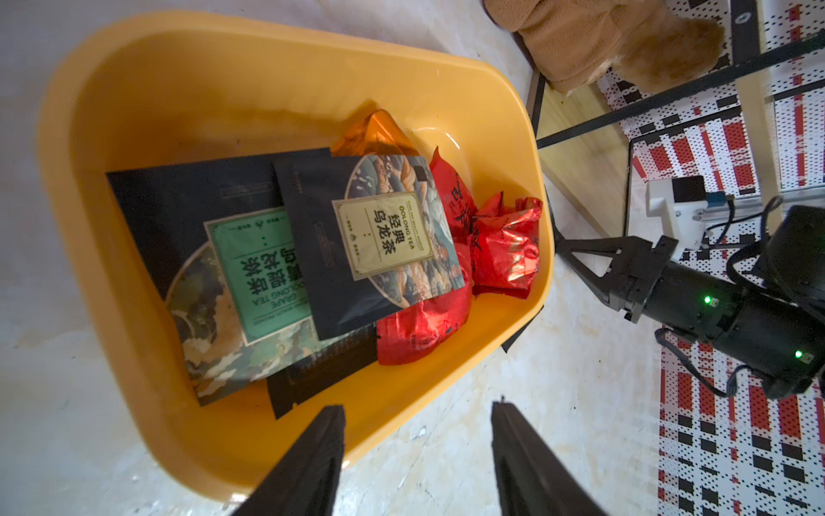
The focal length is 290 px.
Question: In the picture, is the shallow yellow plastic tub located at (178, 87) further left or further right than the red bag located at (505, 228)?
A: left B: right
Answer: A

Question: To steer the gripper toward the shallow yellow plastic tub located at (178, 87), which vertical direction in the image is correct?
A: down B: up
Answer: B

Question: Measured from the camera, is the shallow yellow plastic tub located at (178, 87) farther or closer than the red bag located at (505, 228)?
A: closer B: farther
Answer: A

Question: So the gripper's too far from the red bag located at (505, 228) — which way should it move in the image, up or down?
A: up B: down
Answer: A

